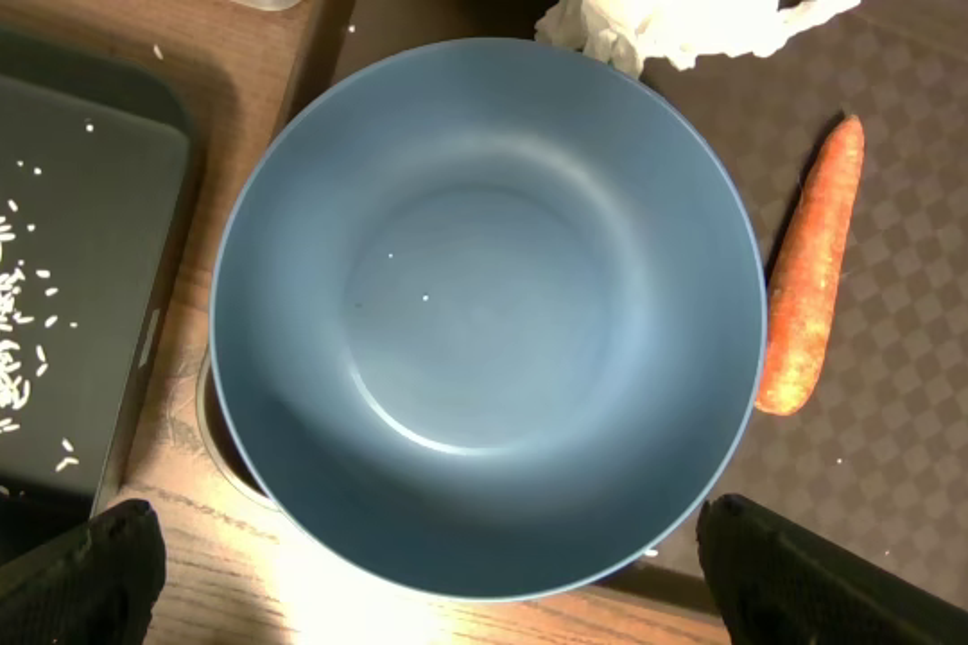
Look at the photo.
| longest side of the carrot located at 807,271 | 12.8 centimetres. |
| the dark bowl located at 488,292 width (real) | 19.8 centimetres. |
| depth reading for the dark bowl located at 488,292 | 25.2 centimetres. |
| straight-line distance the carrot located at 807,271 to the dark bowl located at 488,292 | 13.5 centimetres. |
